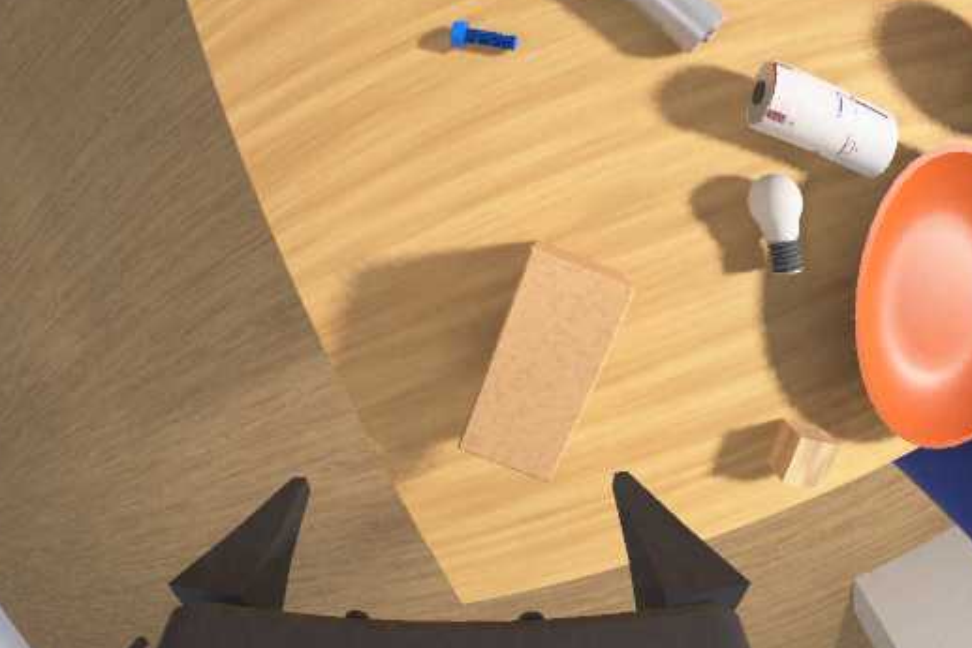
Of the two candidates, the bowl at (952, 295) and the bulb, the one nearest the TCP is the bulb.
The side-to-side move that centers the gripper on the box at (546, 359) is 2.5 cm right.
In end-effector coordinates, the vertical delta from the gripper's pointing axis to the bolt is 12.7 cm up.
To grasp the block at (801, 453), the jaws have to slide right.
